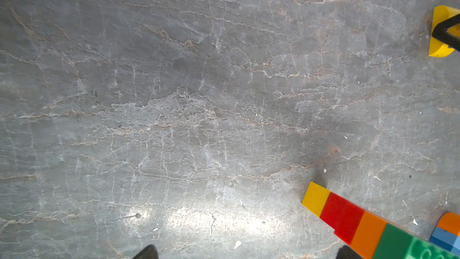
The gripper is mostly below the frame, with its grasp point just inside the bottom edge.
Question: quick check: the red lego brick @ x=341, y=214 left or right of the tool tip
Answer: right

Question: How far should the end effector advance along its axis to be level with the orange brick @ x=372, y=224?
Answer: 4.3 centimetres

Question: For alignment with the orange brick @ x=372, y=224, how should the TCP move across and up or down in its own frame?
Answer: 9.9 centimetres right, 3.0 centimetres down

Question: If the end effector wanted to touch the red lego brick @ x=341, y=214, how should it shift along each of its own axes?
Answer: 9.1 centimetres right, 4.9 centimetres down, 7.2 centimetres forward

